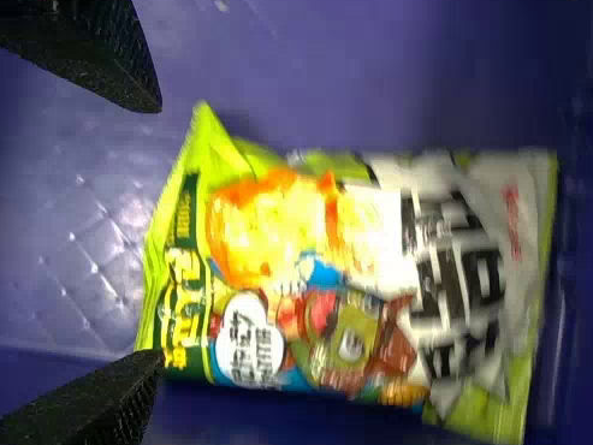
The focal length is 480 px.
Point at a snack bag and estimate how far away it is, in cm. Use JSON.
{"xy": [357, 291], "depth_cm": 25.3}
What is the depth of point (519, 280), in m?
0.265
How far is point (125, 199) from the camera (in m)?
0.310
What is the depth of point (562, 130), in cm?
30.2
